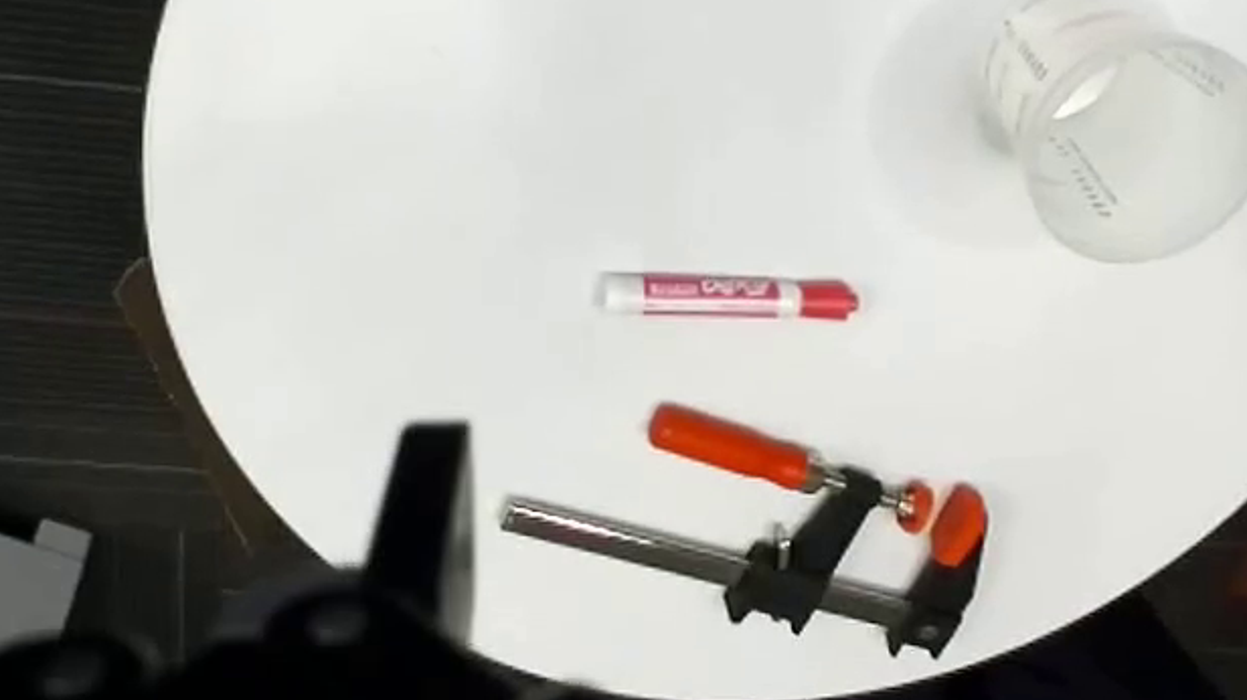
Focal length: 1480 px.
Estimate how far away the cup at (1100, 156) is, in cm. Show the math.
Actual size ≈ 9.1 cm
Edge pixels: (1058, 238), (1168, 29)
Size in the image = √((1168 - 1058)² + (238 - 29)²) = 236 px
Depth = focal length · actual size / size in the image = 1480 · 9.1 / 236 = 57.1 cm
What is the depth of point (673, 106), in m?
0.66
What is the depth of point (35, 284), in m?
1.43
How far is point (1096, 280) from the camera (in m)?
0.72
